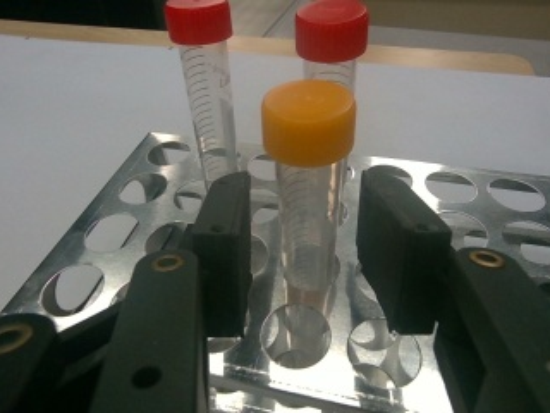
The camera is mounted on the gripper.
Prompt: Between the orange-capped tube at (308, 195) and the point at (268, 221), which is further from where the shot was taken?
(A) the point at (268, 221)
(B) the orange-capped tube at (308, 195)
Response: A

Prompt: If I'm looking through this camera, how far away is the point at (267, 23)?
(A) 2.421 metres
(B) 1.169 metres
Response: A

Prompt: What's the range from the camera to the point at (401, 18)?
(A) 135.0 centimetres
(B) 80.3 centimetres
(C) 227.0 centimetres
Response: A

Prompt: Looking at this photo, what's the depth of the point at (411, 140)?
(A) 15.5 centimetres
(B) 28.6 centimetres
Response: B

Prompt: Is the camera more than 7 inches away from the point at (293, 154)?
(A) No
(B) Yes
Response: A

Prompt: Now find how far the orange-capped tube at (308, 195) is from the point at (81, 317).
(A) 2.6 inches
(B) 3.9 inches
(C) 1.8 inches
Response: A

